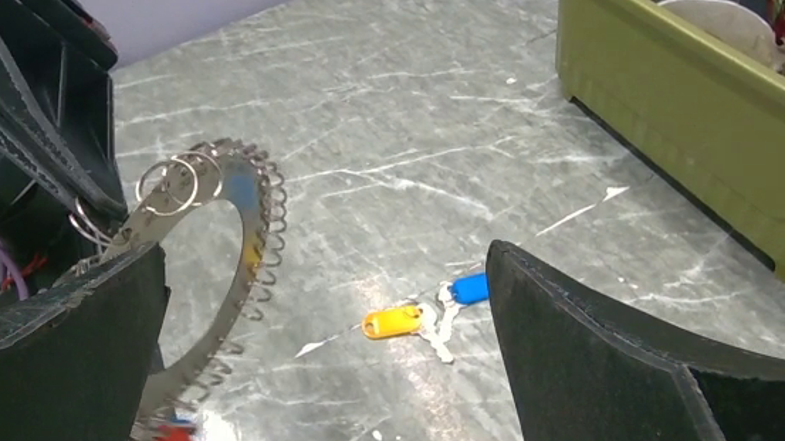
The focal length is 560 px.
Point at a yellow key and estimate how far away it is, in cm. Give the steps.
Location: (401, 321)
Edge pixels: (364, 327), (422, 317)
Apparent size = √((422 − 364)² + (327 − 317)²) = 59 px
Actual size ≈ 4.8 cm
Depth = focal length × actual size / apparent size = 560 × 4.8 / 59 = 45.6 cm
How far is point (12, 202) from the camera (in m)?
0.49
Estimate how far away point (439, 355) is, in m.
0.43
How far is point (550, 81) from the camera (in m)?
0.60
